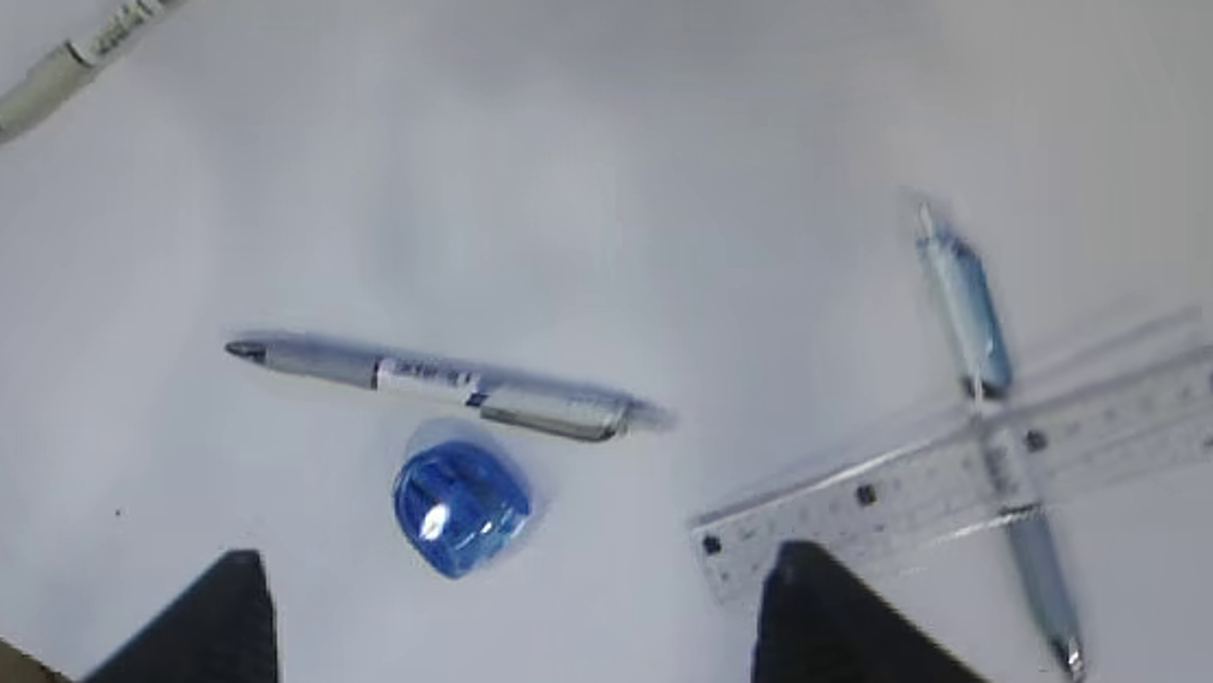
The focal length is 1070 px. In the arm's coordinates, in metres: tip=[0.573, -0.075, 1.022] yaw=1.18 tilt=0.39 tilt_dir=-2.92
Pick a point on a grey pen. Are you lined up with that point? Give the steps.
Grey pen: at (954, 267)
Where the gripper would land: (661, 356)
Offset right in the image ≈ 0.086 m
Offset up in the image ≈ 0.029 m
Image right, in the arm's axes = (cos(yaw), sin(yaw)) = (cos(1.18), sin(1.18)) = (0.381, 0.925)
Image up, in the arm's axes = (-sin(yaw), cos(yaw)) = (-0.925, 0.381)
Move = offset right × image right + offset up × image up = 0.086 × (0.381, 0.925) + 0.029 × (-0.925, 0.381) = (0.006, 0.091) m
Target = tip + move = (0.573, -0.075) + (0.006, 0.091) = (0.579, 0.016) m
Length of the move = √(0.006² + 0.091²) = 0.091 m
Lined up (within 0.02 m)? 0.091 ≥ 0.02, so no
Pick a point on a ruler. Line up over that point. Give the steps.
Ruler: at (1142, 424)
Where the gripper would land: (661, 356)
Offset right in the image ≈ 0.138 m
Offset up in the image ≈ -0.017 m
Image right, in the arm's axes = (cos(yaw), sin(yaw)) = (cos(1.18), sin(1.18)) = (0.381, 0.925)
Image up, in the arm's axes = (-sin(yaw), cos(yaw)) = (-0.925, 0.381)
Move = offset right × image right + offset up × image up = 0.138 × (0.381, 0.925) + (-0.017) × (-0.925, 0.381) = (0.068, 0.121) m
Target = tip + move = (0.573, -0.075) + (0.068, 0.121) = (0.641, 0.046) m
Length of the move = √(0.068² + 0.121²) = 0.139 m
Lined up already (within 0.02 m)? 0.139 ≥ 0.02, so no
